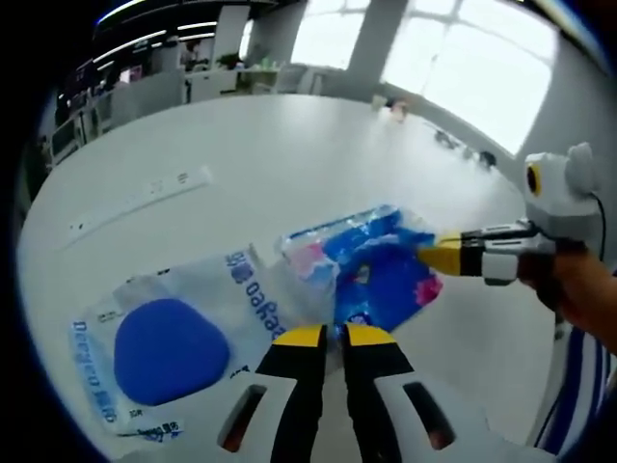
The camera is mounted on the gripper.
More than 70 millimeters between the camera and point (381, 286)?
yes
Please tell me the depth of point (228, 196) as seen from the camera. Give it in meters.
0.227 meters
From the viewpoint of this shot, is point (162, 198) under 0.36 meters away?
yes
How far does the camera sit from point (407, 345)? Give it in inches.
6.1 inches
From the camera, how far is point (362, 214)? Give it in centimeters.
20.0 centimeters
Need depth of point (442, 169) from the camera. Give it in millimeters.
492 millimeters
